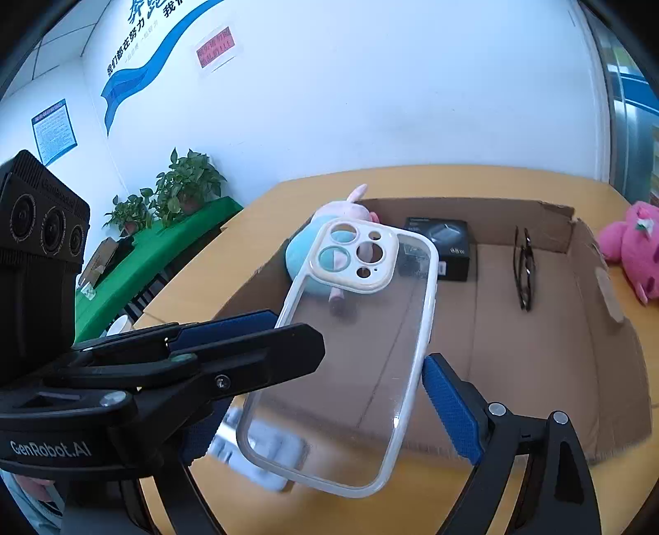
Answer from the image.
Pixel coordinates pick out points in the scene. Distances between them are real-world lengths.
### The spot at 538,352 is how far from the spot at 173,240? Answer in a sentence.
A string stretched from the spot at 173,240 to the spot at 538,352 would measure 1217 mm.

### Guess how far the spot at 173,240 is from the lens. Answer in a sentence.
In camera coordinates, the spot at 173,240 has a depth of 955 mm.

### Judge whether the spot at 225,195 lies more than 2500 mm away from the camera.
nope

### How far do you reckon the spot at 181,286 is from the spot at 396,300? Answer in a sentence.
Going straight from the spot at 181,286 to the spot at 396,300 covers 568 mm.

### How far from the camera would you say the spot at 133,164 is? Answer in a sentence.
The distance between the lens and the spot at 133,164 is 1343 mm.

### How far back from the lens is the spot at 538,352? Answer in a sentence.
From where the picture was taken, the spot at 538,352 is about 194 mm away.

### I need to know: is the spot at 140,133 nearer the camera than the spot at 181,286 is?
nope

